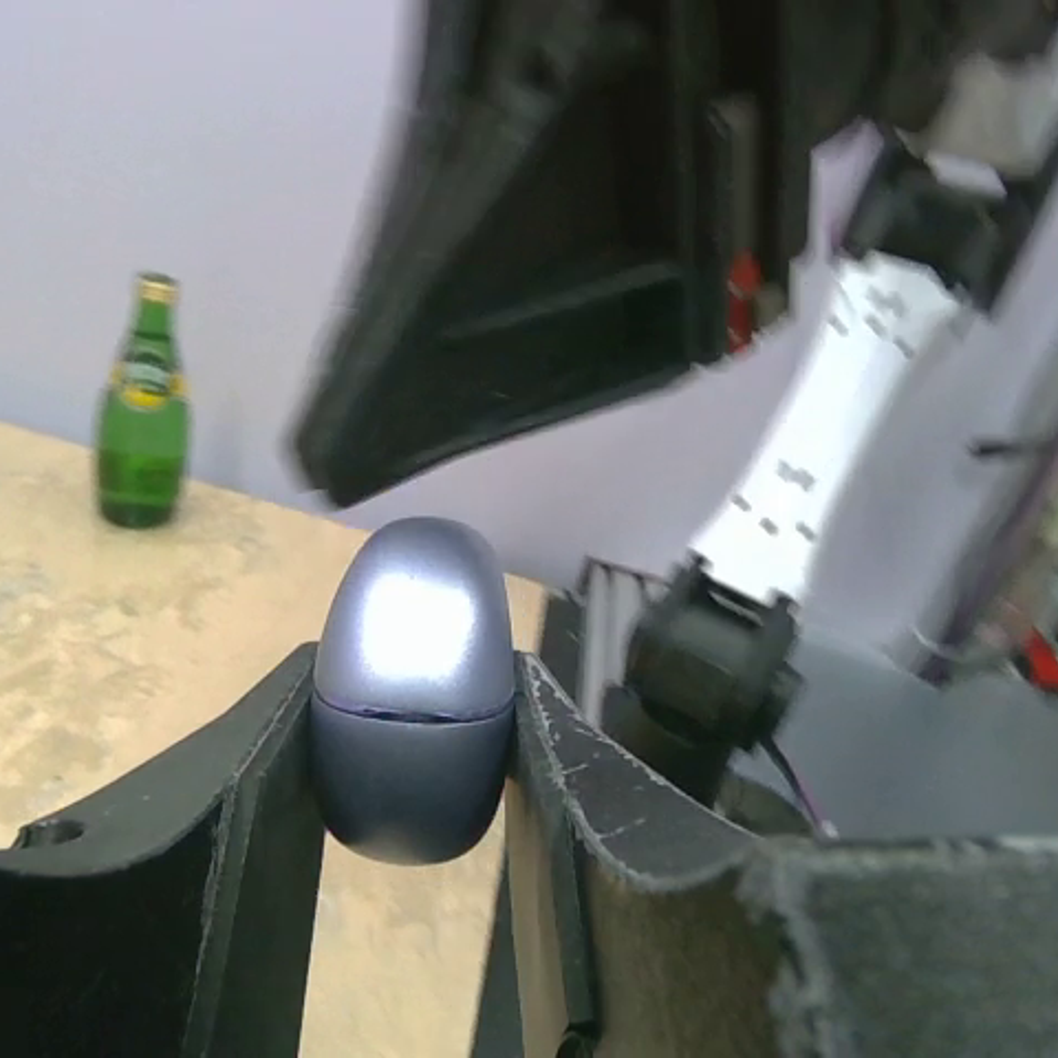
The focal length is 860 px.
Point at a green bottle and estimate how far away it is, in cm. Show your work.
Position in the image: (139, 452)
Edge pixels: (143, 274), (143, 525)
Size in pixels = 525 - 274 = 251 px
Actual size ≈ 18.6 cm
Distance = focal length × actual size / size in pixels = 860 × 18.6 / 251 = 63.7 cm
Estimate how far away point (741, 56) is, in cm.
14.6
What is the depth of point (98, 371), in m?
0.78
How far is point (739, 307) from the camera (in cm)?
15.9
